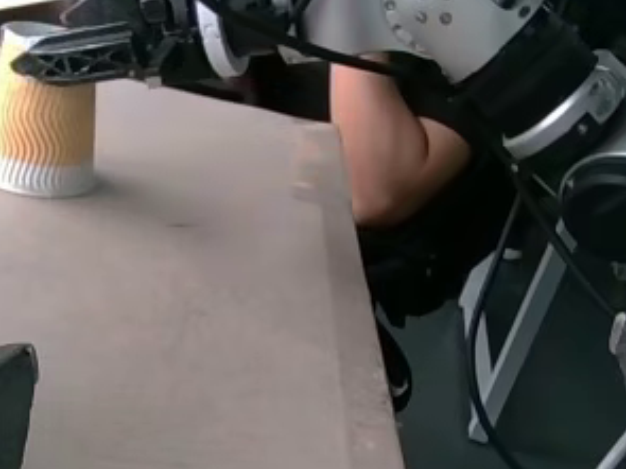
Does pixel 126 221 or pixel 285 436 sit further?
pixel 126 221

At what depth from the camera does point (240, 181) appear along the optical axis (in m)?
0.582

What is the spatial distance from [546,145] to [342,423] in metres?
0.169

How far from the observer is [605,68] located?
41.3 cm

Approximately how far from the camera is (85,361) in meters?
0.334

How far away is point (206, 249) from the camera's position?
0.465 metres

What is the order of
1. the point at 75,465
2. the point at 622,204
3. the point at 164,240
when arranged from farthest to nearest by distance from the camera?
the point at 164,240 → the point at 622,204 → the point at 75,465

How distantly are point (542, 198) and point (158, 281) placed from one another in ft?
0.718

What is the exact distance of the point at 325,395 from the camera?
359mm

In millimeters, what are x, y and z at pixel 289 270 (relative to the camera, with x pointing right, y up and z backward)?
(-13, -21, -464)

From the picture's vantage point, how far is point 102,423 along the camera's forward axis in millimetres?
301

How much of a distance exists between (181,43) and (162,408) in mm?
201

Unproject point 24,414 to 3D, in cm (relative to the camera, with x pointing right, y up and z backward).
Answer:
(-3.3, -2.1, -9.3)

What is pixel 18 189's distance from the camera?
18.30 inches

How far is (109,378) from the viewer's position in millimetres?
328

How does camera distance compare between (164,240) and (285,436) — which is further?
(164,240)

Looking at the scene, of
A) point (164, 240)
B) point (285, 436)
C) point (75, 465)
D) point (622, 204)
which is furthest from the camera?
point (164, 240)

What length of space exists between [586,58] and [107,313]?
251mm

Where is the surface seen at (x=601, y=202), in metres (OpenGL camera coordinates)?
(0.132, 0.014, -0.398)

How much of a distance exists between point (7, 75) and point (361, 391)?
253 millimetres

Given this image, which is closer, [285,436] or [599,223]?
[285,436]

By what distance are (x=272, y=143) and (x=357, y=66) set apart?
0.303 m

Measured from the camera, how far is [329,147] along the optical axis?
0.767m
